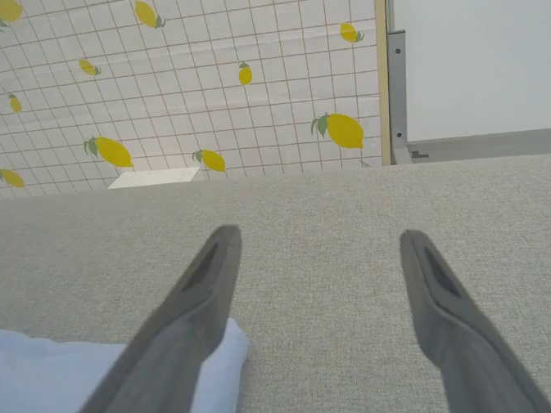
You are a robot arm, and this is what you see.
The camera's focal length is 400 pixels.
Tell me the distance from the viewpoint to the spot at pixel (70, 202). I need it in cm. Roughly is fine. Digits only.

49

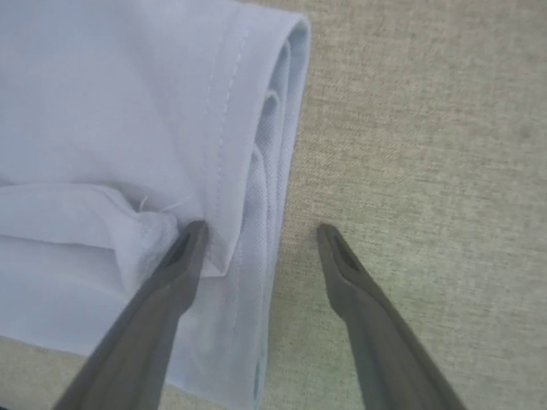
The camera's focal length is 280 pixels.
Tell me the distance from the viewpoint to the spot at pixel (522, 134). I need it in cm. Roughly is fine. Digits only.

9

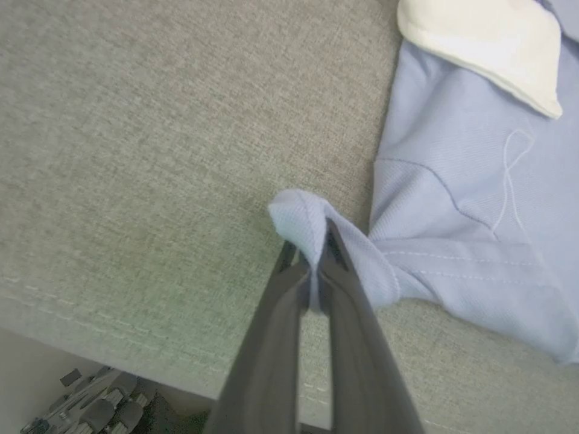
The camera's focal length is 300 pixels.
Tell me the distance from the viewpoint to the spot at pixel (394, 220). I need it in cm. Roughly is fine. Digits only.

12

